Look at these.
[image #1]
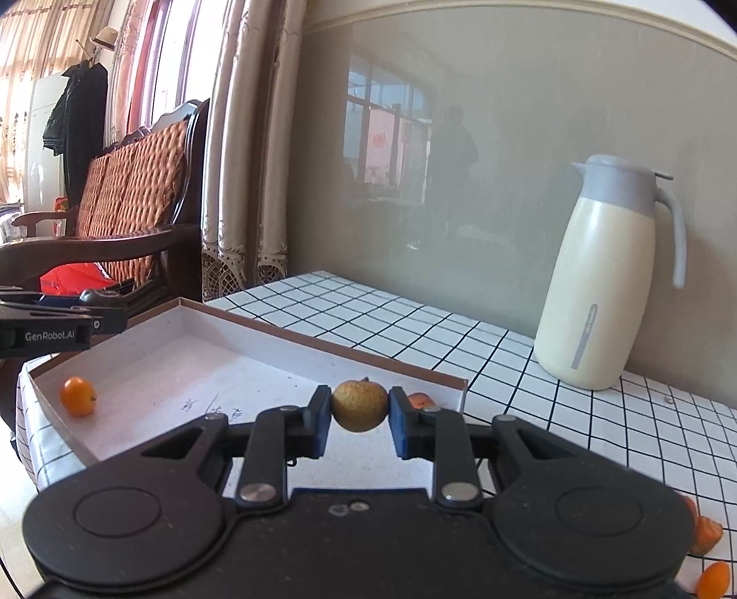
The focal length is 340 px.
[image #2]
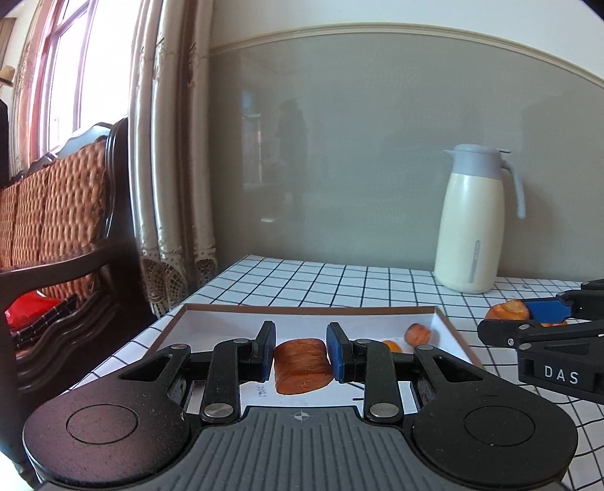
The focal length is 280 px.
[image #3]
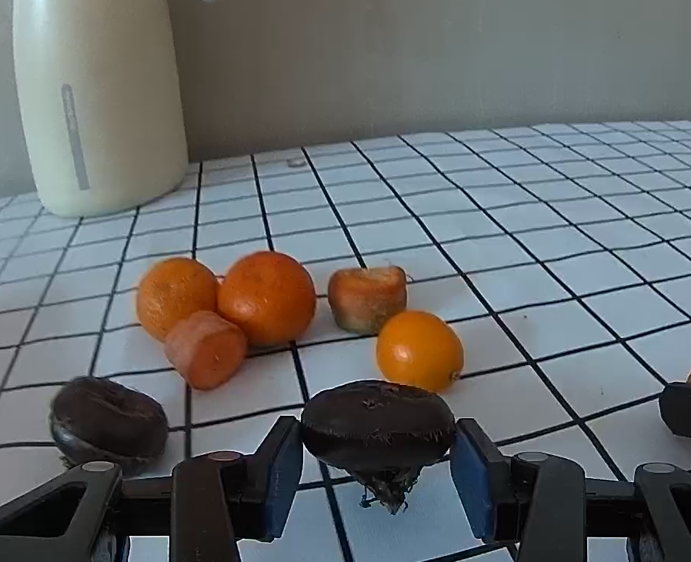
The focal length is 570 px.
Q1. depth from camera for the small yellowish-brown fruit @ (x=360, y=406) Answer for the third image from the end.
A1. 12.8 cm

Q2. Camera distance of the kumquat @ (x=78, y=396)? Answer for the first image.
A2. 21.3 cm

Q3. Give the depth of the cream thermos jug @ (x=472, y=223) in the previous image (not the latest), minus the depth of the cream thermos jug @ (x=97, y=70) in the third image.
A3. 6.1 cm

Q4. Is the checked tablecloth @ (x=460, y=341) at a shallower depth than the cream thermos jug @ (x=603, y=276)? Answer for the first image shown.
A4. No

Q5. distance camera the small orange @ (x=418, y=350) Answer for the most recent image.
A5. 20.8 cm

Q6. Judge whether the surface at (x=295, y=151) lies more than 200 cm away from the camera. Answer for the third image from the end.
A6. No

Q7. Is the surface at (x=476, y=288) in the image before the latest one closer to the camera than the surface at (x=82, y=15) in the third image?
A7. No

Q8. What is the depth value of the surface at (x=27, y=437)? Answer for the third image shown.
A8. 20.6 cm

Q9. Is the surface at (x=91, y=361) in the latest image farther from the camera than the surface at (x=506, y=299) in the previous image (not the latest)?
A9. No

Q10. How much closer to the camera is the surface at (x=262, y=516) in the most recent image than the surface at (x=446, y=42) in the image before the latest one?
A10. 32.9 cm

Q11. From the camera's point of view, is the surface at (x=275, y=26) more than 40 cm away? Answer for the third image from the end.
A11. Yes

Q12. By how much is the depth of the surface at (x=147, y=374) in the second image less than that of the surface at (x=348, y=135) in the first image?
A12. 52.2 cm

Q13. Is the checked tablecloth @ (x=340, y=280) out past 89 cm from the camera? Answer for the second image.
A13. No

